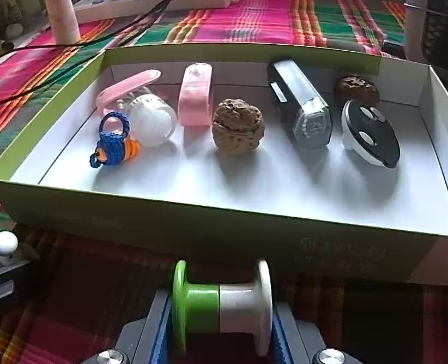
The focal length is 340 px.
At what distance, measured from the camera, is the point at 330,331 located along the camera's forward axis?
0.115m

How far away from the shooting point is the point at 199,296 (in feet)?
0.325

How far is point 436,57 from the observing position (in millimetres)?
226

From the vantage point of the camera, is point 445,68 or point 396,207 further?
point 445,68

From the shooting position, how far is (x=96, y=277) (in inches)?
5.52

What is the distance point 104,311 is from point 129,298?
12 mm

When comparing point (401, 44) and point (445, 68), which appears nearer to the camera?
point (445, 68)

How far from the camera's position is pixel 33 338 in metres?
0.119

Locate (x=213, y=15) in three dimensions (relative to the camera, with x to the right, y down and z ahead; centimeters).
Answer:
(-1.2, -20.5, 37.6)

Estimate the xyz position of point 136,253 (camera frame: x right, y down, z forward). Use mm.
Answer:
(-40, 32, 146)

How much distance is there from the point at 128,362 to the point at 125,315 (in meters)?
0.056

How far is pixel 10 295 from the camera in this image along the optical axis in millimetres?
107

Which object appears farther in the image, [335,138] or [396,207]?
[335,138]

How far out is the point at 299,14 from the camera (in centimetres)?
36.7

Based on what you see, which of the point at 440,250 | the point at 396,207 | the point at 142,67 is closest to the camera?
the point at 440,250

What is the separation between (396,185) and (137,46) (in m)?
0.198

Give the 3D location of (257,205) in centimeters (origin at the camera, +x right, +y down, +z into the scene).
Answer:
(1.6, 1.1, 16.0)

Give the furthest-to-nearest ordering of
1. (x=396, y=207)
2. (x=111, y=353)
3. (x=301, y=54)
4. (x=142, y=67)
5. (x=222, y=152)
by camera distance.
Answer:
(x=142, y=67)
(x=301, y=54)
(x=222, y=152)
(x=396, y=207)
(x=111, y=353)

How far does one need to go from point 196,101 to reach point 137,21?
0.256 metres

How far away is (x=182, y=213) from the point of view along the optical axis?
0.394 ft

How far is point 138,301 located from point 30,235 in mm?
78

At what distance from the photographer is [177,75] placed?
0.788 feet

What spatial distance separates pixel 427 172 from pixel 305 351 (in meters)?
0.140
